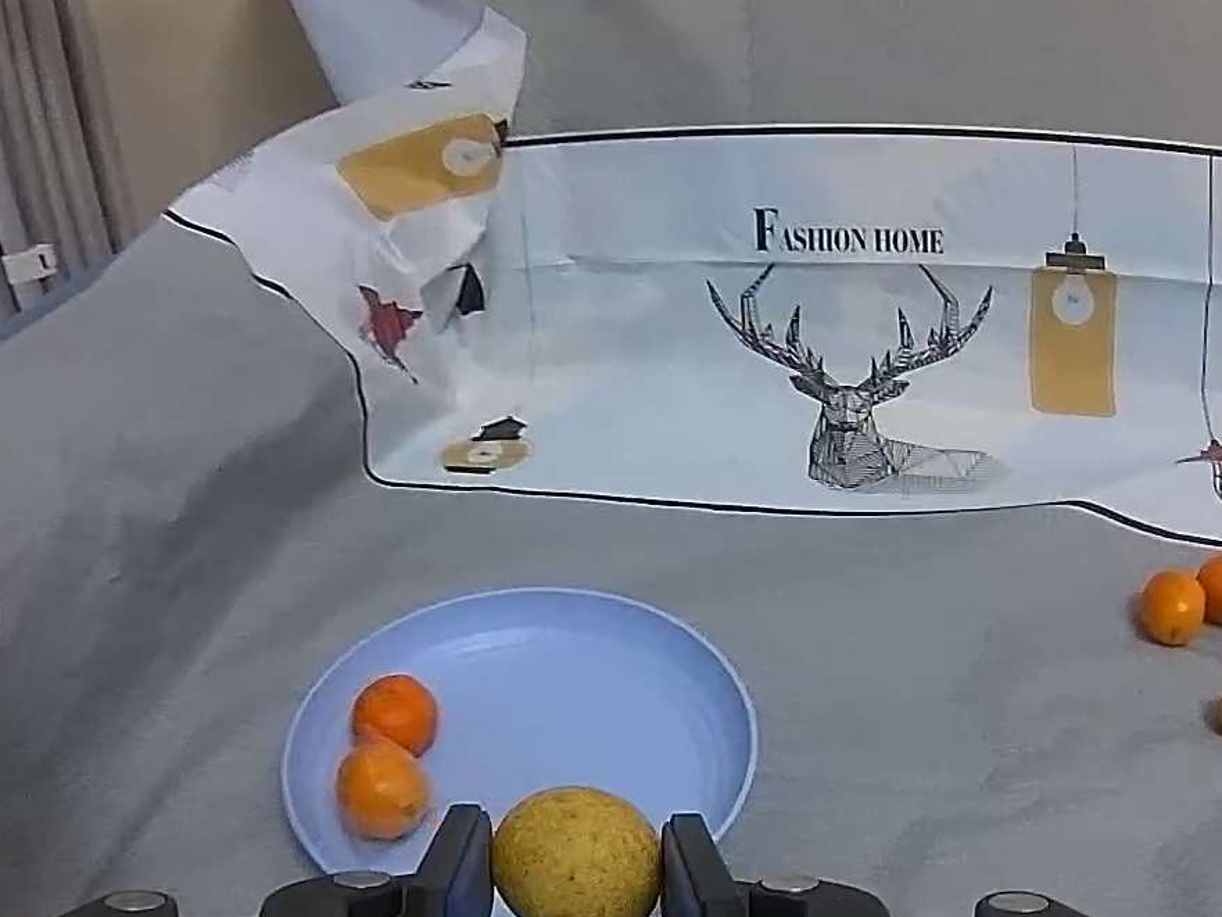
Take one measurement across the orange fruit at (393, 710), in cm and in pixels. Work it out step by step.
Physical size ≈ 3.6 cm
Edge pixels: (356, 701), (437, 721)
Apparent size = √((437 - 356)² + (721 - 701)²) = 83 px
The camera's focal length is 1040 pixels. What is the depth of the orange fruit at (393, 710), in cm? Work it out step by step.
Distance from the camera = focal length · physical size / apparent size = 1040 · 3.6 / 83 = 45.1 cm
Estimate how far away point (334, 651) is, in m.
0.515
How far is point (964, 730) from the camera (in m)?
0.446
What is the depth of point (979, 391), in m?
0.658
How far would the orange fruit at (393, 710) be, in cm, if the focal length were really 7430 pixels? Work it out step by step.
Distance from the camera = focal length · physical size / apparent size = 7430 · 3.6 / 83 = 322.3 cm
